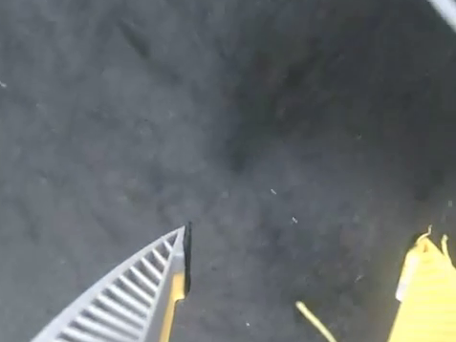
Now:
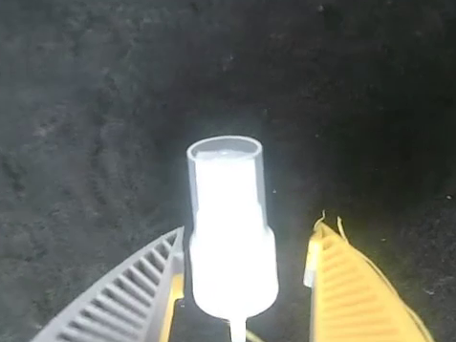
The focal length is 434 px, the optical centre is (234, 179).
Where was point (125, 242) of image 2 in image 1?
[205, 279]
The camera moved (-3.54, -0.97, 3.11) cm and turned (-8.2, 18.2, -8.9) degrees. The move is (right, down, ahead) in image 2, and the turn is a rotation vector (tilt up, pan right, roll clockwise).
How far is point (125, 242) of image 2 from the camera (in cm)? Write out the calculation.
Same point in image 1: (205, 279)
Lens distortion: small
With the camera's turn undone = (205, 279) rotated by (8.2, -18.2, 8.9) degrees = (49, 203)
Disparity in x = 49 - 125 = -76 px
Pixels from centre = 49 - 234 = -185 px
Depth = (focal length × move right - pixels from centre × move ahead) / disparity = (434 × (-3.54) - (-185) × 3.11) / (-76) = (-1536.36 - (-575.35)) / (-76) = -961.01 / (-76) = 12.6 cm
